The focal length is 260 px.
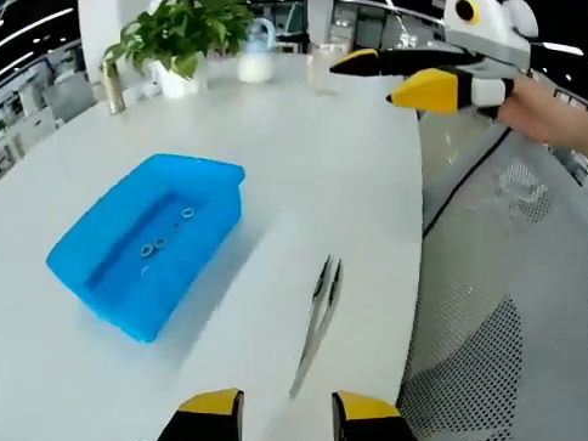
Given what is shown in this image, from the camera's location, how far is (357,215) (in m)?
0.275

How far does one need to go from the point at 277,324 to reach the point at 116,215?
0.596ft

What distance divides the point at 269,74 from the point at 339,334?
2.417 ft

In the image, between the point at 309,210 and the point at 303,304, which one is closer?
the point at 303,304

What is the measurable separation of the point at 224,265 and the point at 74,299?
0.164 metres

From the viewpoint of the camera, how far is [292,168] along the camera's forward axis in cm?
33.6

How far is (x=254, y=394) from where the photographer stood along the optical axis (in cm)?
14.0

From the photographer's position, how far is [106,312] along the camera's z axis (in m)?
0.126

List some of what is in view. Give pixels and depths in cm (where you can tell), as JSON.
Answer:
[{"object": "table", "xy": [22, 402]}, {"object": "blue container", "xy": [107, 295], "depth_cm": 18.1}]

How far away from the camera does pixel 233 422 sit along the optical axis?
69mm

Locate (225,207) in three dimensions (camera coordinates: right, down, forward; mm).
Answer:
(-61, -13, 224)

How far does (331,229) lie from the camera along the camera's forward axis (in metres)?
0.258

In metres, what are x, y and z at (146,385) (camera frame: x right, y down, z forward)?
(-0.109, 0.114, 0.134)

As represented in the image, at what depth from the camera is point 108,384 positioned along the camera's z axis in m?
0.127

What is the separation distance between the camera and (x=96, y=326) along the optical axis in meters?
0.161

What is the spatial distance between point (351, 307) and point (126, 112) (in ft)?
2.476

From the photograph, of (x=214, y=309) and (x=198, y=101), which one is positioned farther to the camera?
(x=198, y=101)

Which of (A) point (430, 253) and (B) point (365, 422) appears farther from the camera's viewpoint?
(A) point (430, 253)
